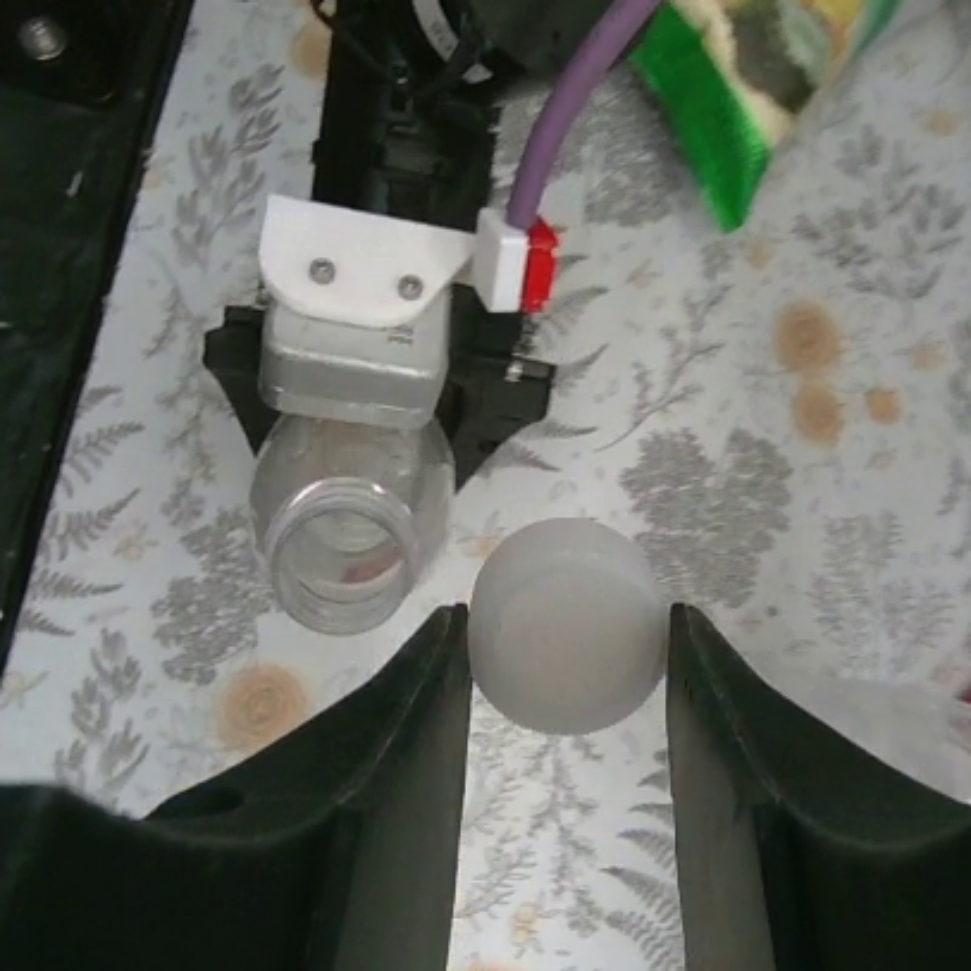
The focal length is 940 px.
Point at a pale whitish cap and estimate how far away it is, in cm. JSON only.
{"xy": [571, 611], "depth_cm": 15.4}
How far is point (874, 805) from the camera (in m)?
0.074
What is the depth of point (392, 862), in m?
0.080
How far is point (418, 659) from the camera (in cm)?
11.8
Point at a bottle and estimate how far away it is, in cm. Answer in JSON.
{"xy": [349, 497], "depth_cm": 19.0}
